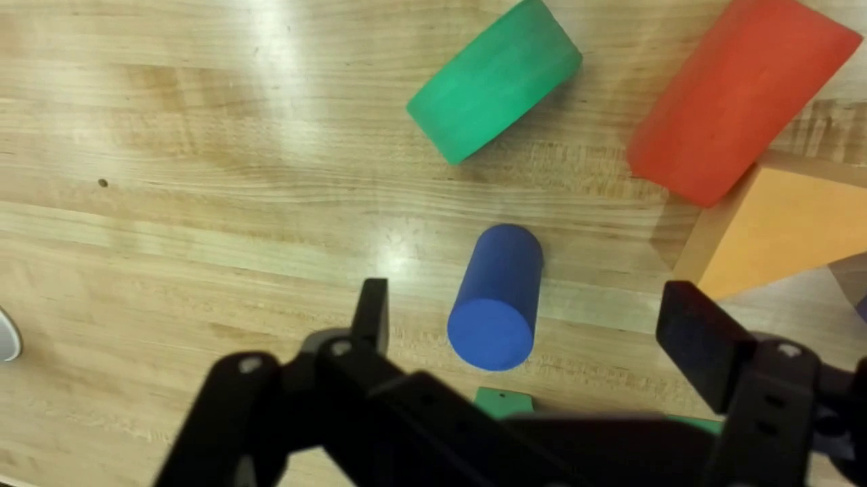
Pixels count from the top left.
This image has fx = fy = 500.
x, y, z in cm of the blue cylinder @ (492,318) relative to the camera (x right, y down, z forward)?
(2.5, 3.3, 21.5)
